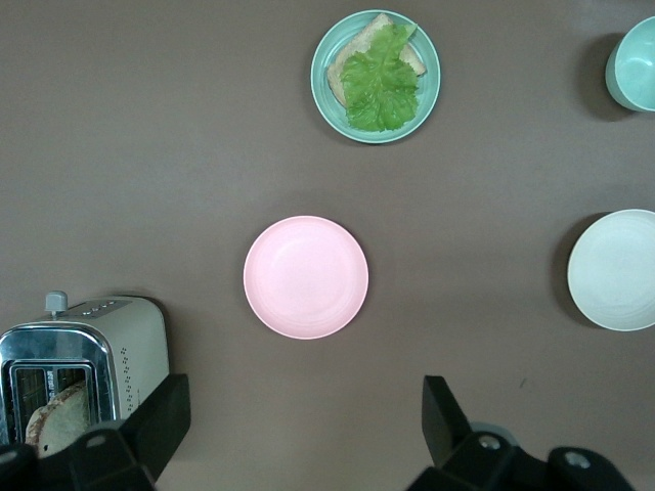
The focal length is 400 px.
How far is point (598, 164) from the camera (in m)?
0.639
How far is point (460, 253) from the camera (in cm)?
65.5
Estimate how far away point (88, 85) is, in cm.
63.0
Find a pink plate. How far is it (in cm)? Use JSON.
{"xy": [305, 277], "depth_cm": 65.6}
